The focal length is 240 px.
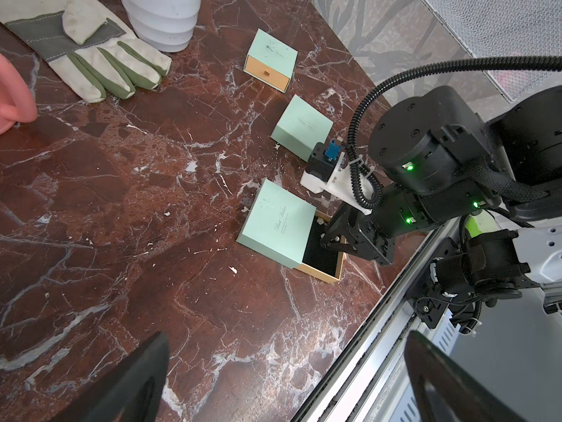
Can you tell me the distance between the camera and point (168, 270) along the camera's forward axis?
29.8 centimetres

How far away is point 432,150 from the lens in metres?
0.174

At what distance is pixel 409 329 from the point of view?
1.297 ft

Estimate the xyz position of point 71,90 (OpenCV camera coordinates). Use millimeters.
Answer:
(-293, -157, 336)

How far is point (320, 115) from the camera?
462 mm

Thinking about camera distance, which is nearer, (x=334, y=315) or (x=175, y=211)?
(x=175, y=211)

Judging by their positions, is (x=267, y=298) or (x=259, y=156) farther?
(x=259, y=156)

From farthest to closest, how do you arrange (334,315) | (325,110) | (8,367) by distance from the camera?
(325,110)
(334,315)
(8,367)

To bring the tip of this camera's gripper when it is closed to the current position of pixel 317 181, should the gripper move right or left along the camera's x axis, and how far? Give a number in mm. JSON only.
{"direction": "right", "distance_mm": 41}

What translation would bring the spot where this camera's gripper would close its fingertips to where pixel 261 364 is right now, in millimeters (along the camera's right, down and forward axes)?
(-27, 129, 201)

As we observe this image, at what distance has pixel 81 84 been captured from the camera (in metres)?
0.333

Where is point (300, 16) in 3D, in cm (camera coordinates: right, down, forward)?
(5.5, -49.9, 64.3)

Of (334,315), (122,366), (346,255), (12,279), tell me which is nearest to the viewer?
(122,366)

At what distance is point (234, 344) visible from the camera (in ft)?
0.965

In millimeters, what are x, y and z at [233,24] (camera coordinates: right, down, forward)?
(-104, -385, 522)

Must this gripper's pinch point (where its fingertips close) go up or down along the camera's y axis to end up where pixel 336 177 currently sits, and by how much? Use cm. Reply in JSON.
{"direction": "up", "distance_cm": 8.6}

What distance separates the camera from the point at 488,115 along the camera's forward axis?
547 mm

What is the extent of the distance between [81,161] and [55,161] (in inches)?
1.01

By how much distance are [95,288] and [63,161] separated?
0.156 m

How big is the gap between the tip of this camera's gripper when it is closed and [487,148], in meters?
0.195

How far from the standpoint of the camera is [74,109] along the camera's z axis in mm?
328

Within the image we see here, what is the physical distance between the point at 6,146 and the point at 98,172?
0.307 feet

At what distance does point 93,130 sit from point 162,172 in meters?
0.102

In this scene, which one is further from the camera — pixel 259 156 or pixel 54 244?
pixel 259 156

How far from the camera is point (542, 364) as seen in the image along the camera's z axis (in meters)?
0.482
